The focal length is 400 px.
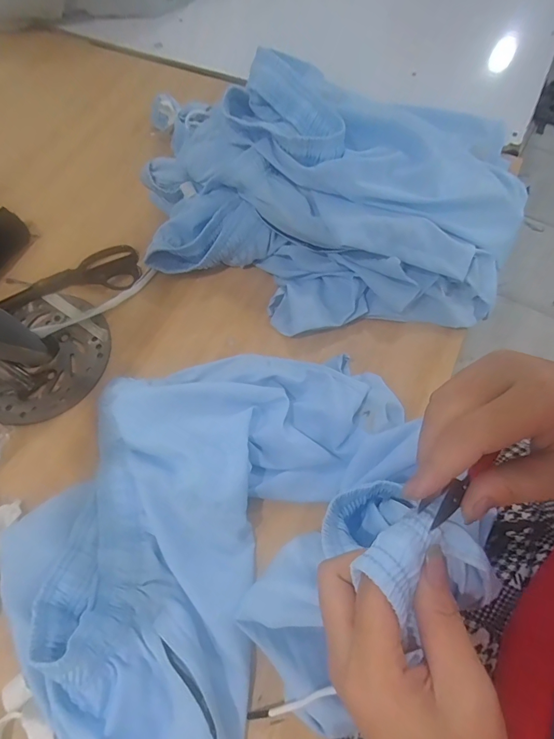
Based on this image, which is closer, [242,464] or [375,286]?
[242,464]

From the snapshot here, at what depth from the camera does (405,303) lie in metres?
0.504

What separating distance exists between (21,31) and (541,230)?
5.056 feet

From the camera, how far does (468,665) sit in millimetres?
183

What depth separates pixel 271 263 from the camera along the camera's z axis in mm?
548

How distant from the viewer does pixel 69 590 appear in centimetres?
39.1

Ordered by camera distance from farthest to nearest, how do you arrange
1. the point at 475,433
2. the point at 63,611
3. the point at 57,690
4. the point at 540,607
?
the point at 63,611, the point at 57,690, the point at 540,607, the point at 475,433

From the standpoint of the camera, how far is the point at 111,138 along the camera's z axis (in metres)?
0.719

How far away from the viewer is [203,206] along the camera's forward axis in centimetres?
54.1

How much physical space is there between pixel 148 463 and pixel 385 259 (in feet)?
1.177

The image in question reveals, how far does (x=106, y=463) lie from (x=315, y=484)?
22.8 cm

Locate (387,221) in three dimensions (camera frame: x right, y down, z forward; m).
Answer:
(0.128, -0.170, 0.466)

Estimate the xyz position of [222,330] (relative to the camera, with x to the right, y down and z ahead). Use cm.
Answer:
(-7.2, -5.2, 53.2)

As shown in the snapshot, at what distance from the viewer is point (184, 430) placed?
1.405 ft

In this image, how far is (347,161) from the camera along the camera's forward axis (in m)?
0.463

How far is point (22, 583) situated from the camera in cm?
38.9

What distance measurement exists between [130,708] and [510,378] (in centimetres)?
39.8

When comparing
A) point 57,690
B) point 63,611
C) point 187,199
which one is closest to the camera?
point 57,690

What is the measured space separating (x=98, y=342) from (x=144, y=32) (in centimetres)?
69.1

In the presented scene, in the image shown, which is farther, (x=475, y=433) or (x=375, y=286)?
(x=375, y=286)

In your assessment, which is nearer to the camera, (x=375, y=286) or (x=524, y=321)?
(x=375, y=286)

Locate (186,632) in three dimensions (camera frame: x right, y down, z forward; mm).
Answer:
(-83, 241, 370)

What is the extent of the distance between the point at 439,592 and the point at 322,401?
0.272m
